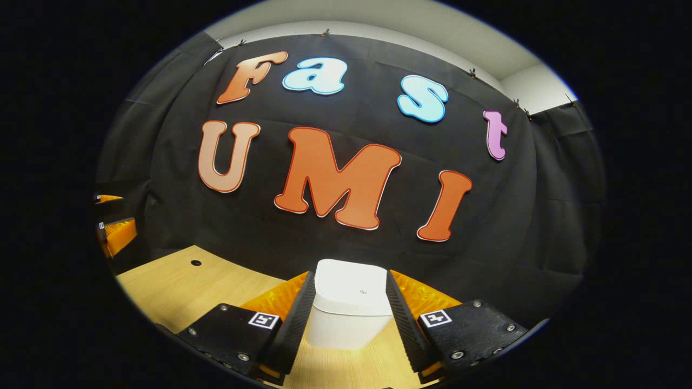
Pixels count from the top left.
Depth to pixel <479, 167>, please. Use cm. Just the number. 52.4
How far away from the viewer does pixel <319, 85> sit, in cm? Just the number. 46.0
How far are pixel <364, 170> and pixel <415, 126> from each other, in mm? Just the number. 248
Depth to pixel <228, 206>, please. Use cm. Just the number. 53.0
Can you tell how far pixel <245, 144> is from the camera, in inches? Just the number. 18.9
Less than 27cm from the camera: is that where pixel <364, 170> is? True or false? False.
